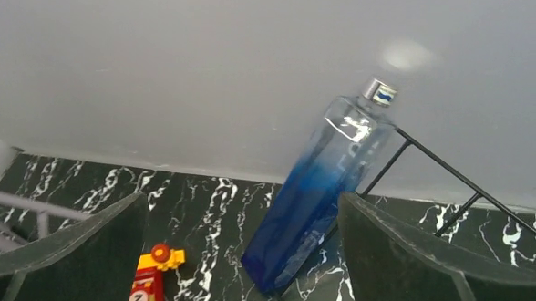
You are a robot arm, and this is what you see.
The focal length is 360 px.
How far off are the gripper fingertips from the tall blue bottle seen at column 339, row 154? In m, please. A rough figure will do. -> 0.25
